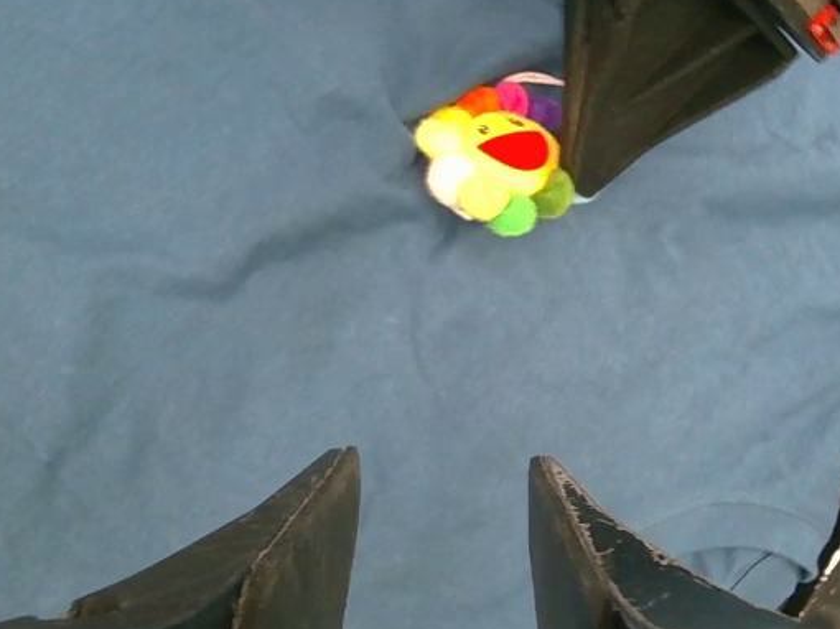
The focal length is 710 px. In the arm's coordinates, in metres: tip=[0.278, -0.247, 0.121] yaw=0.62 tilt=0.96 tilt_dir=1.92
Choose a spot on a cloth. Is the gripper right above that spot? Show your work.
Cloth: at (132, 285)
Spot straight below the gripper: (348, 440)
Offset right in the picture ≈ -0.069 m
Offset up in the picture ≈ 0.049 m
Picture right, in the arm's axes = (cos(yaw), sin(yaw)) = (cos(0.62), sin(0.62)) = (0.814, 0.581)
Picture up, in the arm's axes = (-sin(yaw), cos(yaw)) = (-0.581, 0.814)
Move = offset right * picture right + offset up * picture up = -0.069 * (0.814, 0.581) + 0.049 * (-0.581, 0.814) = (-0.085, 0.000) m
New position = tip + move = (0.278, -0.247) + (-0.085, 0.000) = (0.193, -0.247) m
Length of the move = sqrt((-0.085)^2 + 0.000^2) = 0.085 m
Lined up (within 0.02 m)? 0.085 >= 0.02, so no
